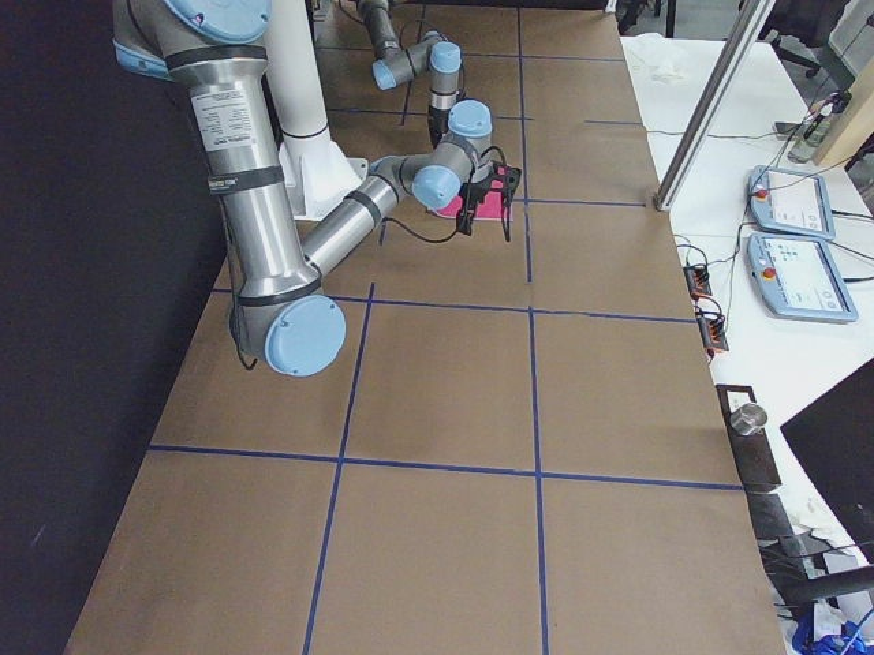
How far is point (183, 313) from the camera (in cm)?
132.5
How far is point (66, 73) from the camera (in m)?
0.820
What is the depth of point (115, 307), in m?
1.020
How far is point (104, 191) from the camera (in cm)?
94.8
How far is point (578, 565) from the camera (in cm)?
91.2
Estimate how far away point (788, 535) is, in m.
1.019
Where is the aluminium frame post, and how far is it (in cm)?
(747, 25), 102.3 cm
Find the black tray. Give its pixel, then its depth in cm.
(753, 460), 106.1 cm
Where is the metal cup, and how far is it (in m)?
(750, 418), 1.096 m
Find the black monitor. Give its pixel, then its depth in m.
(832, 441), 0.890 m
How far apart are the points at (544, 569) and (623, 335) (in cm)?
56.3
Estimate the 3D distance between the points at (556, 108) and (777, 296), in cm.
91.8
